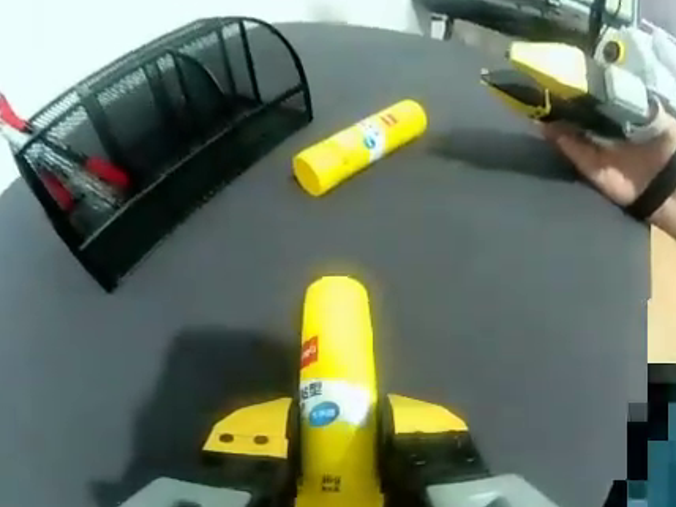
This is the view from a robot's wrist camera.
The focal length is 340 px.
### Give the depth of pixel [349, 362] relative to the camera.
11.8 cm

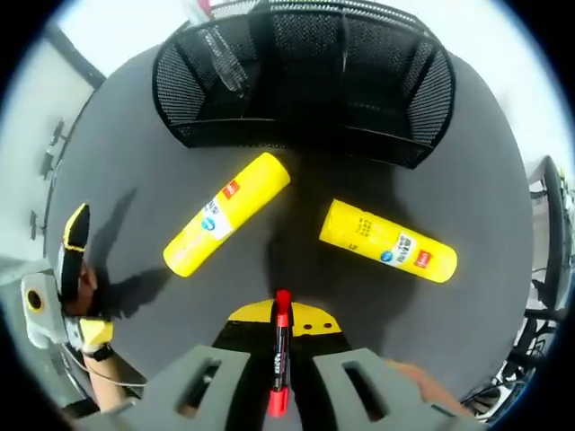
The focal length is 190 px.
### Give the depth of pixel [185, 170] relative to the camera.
15.9 cm

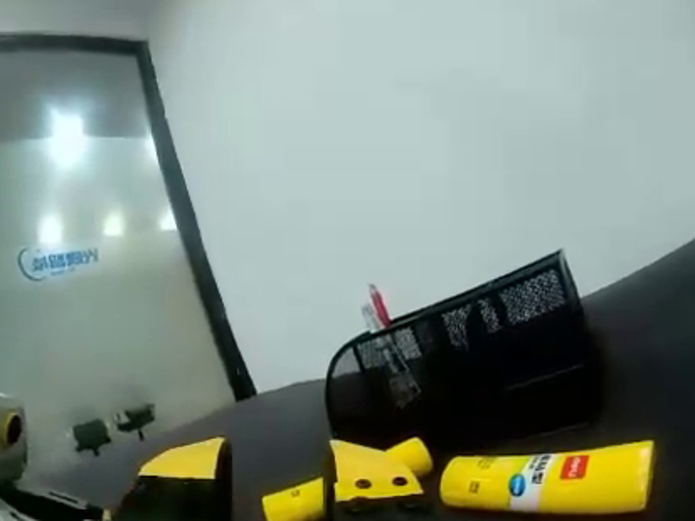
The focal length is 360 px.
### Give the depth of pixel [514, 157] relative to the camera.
53.2 cm

